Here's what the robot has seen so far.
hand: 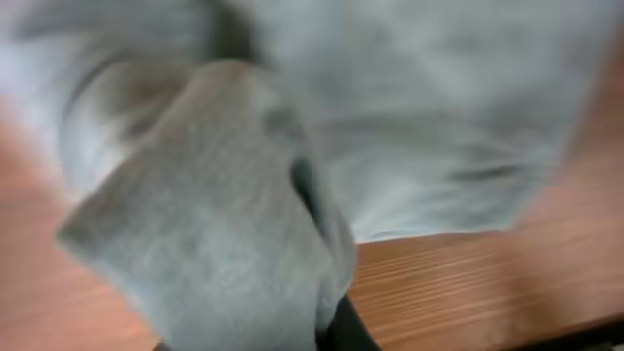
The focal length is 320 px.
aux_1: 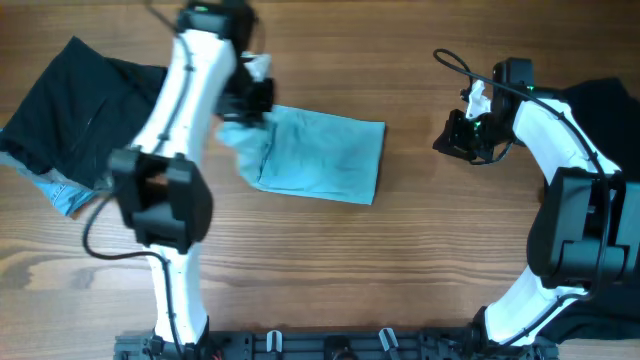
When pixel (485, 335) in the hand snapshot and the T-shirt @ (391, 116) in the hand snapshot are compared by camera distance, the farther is pixel (485, 335) in the hand snapshot.
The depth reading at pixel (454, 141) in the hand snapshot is 8.6 in.
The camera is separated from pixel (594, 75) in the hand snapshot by 8.6 in.
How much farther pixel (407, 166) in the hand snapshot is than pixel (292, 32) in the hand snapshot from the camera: 2.1 in.
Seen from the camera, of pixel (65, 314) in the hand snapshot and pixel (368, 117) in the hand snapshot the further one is pixel (65, 314) in the hand snapshot.
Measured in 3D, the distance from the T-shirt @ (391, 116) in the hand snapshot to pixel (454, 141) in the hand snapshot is 2.1 in.
